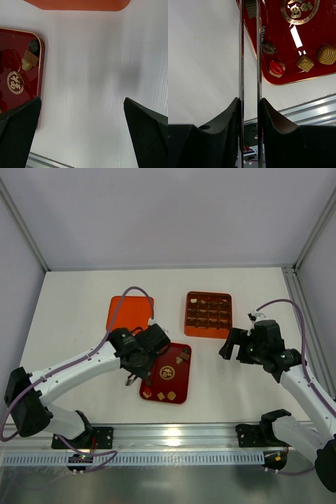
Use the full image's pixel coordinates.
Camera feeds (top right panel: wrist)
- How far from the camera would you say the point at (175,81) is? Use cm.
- I'd say 31.8 cm.
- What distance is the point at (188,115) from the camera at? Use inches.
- Roughly 14.6 in.
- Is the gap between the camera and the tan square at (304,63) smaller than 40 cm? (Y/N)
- Y
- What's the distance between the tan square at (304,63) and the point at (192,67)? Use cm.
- That's roughly 22.3 cm.
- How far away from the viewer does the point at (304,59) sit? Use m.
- The camera is 0.232 m from the point at (304,59).
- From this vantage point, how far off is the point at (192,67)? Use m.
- I'd estimate 0.290 m.
